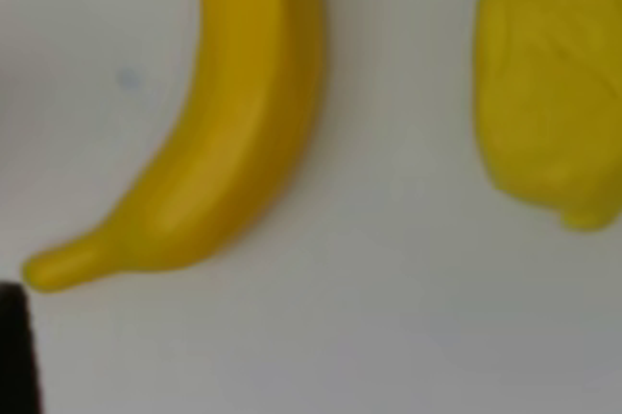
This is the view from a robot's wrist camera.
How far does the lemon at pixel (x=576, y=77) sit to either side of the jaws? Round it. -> 3cm to the right
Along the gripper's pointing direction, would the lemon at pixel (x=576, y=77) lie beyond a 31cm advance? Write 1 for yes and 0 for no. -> 0
